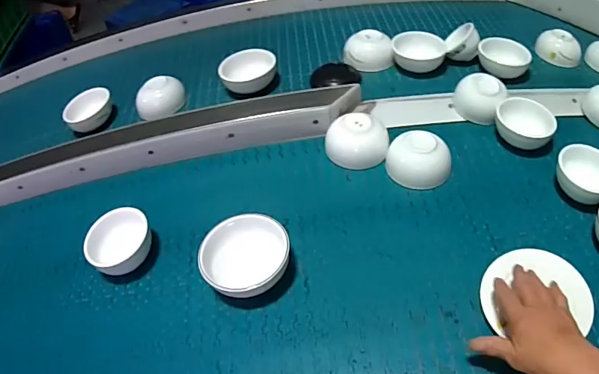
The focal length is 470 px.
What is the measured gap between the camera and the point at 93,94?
836 millimetres

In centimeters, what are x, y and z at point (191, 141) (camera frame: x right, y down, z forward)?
(-18.0, -7.9, 76.4)

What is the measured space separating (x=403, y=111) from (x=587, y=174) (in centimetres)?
31.9

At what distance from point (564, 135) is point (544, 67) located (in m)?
0.194

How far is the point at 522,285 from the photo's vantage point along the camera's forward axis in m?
0.478

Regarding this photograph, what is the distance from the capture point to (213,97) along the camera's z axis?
2.871ft

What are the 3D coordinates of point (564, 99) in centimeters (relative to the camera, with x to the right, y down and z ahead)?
(49.1, -18.6, 77.8)

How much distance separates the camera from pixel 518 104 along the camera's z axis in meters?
0.706

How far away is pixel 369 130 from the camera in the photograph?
0.698 m

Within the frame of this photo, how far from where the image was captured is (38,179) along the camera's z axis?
0.771 meters

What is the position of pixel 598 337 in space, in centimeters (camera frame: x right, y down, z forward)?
(37.6, 17.7, 47.8)

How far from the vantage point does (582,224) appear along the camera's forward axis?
1.970 ft

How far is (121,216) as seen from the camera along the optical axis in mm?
634

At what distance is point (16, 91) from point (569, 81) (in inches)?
50.41

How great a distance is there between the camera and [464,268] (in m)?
0.574
